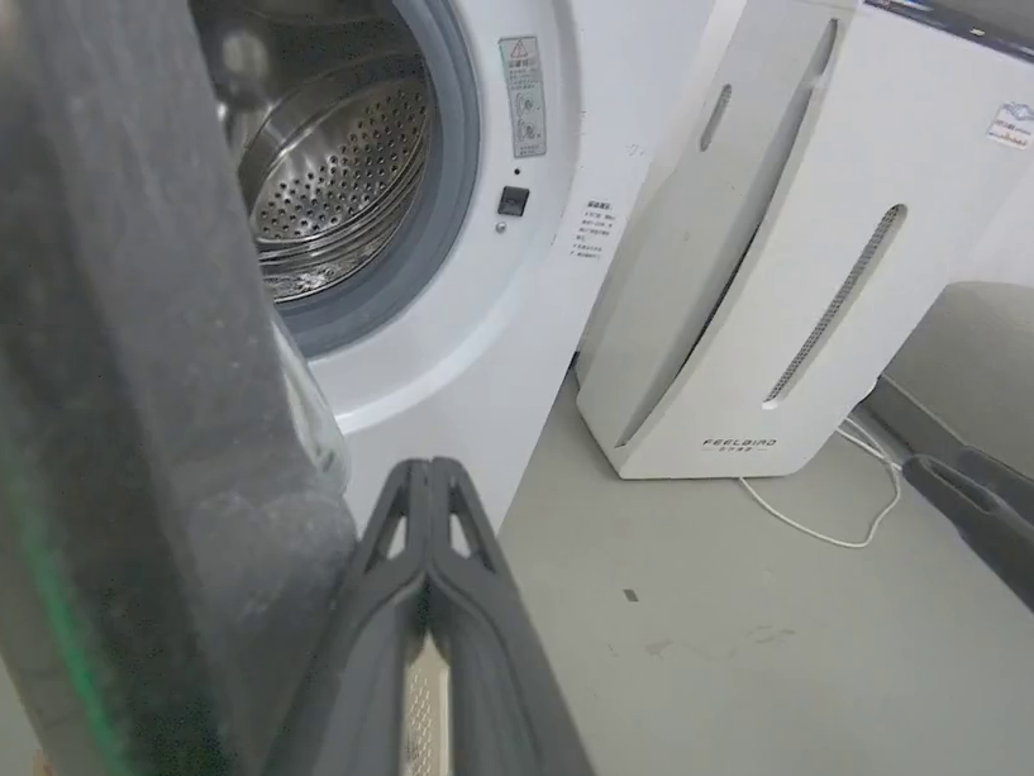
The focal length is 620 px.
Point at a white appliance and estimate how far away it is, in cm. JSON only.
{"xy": [884, 99], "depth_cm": 63.4}
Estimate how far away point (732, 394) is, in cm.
90.5
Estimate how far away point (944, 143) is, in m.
0.680
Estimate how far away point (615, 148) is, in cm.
45.6
